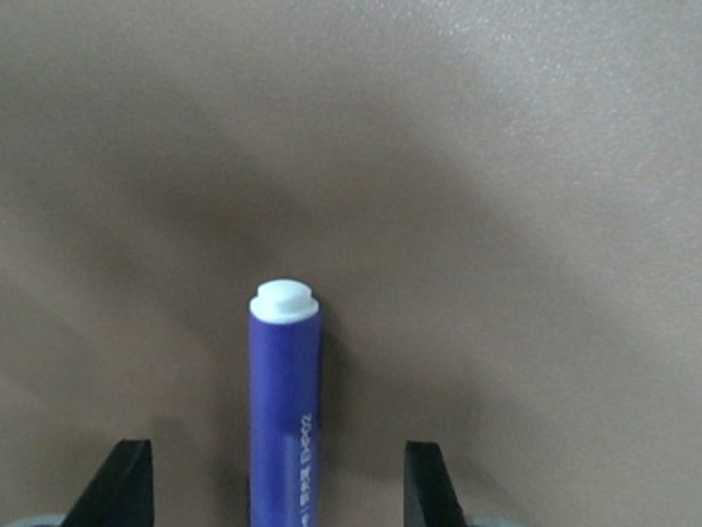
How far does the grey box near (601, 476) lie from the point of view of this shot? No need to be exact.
Not in view
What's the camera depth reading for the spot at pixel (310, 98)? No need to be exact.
15 centimetres
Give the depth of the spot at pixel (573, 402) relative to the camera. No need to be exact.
17 centimetres
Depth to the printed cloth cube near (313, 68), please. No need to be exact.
Not found
